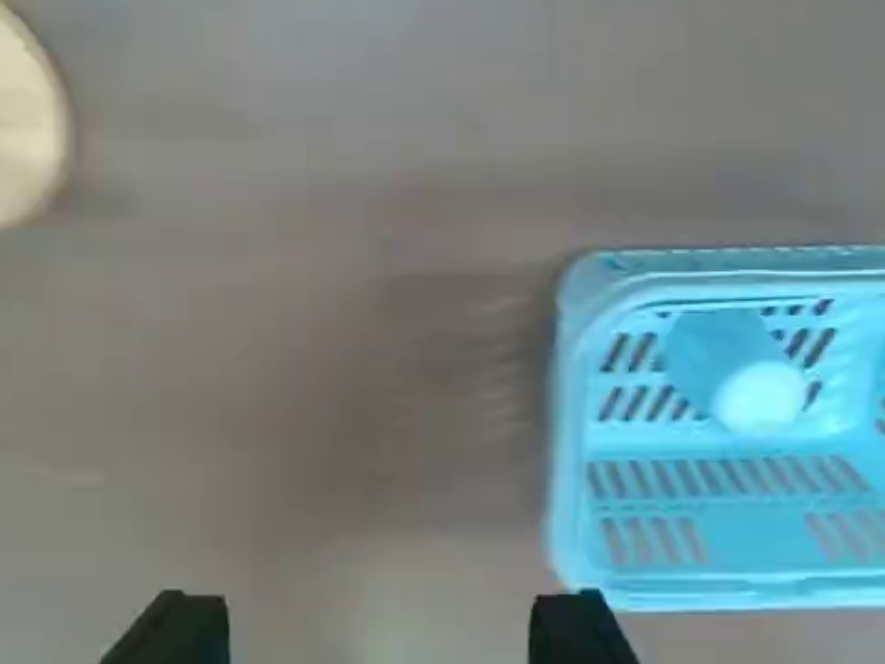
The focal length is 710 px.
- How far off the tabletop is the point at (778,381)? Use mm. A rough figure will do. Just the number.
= 88
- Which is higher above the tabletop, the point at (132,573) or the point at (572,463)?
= point at (572,463)
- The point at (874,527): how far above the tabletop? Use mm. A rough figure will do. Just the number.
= 95
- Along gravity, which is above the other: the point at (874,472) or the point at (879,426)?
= point at (874,472)
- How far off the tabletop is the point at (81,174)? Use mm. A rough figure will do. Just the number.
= 0
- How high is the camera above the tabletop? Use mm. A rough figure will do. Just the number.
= 470
